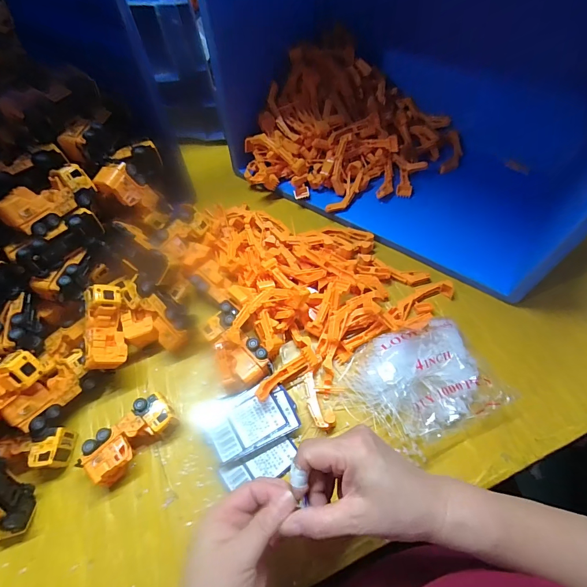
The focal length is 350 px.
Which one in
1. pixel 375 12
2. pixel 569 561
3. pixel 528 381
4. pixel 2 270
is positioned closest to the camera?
pixel 569 561

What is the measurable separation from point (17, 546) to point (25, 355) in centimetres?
19.0

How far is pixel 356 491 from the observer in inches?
10.07

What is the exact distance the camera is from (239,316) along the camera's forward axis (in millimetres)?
419

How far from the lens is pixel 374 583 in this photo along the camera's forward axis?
34.4cm

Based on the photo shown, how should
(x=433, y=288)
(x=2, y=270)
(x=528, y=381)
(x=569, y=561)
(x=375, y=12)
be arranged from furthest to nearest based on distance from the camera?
(x=375, y=12), (x=433, y=288), (x=528, y=381), (x=2, y=270), (x=569, y=561)

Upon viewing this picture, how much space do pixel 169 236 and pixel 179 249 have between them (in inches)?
0.90

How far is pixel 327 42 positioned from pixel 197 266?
451 mm

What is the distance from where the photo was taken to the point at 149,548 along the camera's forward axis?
1.142 feet

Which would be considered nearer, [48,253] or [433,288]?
[48,253]

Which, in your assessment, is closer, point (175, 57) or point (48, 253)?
point (48, 253)

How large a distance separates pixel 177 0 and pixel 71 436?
1.822 feet

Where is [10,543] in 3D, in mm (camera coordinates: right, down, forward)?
(-284, 251, 351)

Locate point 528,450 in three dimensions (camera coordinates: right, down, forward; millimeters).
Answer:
(260, 174, 388)

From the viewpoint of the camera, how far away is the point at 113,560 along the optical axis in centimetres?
34.2

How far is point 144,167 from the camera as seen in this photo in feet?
1.53

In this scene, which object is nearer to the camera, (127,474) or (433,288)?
(127,474)

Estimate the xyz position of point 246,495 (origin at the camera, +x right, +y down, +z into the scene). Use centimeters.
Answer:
(-3.8, 16.4, 28.4)

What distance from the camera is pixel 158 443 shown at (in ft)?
1.32

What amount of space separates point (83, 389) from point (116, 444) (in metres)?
0.09

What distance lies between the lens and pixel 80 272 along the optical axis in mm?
425

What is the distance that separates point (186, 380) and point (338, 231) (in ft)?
1.01

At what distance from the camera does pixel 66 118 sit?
0.41 metres
